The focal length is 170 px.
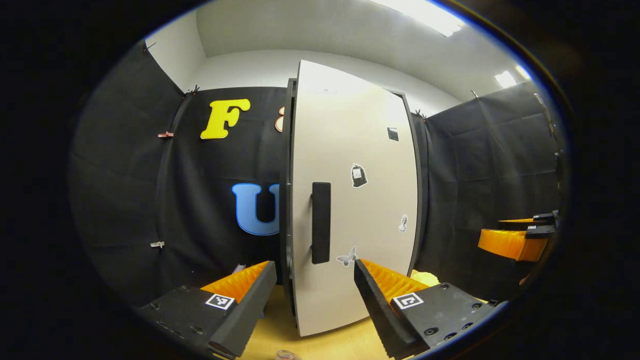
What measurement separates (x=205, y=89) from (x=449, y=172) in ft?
5.951

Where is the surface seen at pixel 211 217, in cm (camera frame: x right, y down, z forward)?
(-56.7, 22.1, 71.9)

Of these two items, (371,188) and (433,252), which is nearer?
(371,188)

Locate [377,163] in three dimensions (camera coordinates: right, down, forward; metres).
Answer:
(0.137, -0.044, 0.377)

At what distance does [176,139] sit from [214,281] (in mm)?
1000

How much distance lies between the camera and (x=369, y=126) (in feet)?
1.252

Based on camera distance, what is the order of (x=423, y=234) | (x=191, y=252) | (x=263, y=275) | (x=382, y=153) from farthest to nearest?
(x=423, y=234) > (x=191, y=252) > (x=382, y=153) > (x=263, y=275)

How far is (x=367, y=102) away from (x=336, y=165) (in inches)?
9.13

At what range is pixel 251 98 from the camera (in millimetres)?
870

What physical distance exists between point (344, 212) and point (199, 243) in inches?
33.64

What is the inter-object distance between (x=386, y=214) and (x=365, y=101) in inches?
13.15

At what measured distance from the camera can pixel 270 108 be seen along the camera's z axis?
35.08 inches

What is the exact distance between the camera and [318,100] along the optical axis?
331 millimetres

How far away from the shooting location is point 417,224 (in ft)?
1.322

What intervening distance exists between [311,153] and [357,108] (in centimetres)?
19.1

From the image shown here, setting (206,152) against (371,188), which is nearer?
(371,188)

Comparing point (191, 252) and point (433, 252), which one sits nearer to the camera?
point (191, 252)

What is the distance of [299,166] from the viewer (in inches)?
11.98

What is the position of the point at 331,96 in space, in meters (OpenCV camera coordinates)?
(0.029, -0.223, 0.347)

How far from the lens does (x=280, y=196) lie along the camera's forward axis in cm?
38.1

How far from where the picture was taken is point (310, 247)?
30.1cm

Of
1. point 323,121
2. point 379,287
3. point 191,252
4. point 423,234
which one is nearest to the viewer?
point 379,287

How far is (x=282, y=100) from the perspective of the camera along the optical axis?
3.028 feet
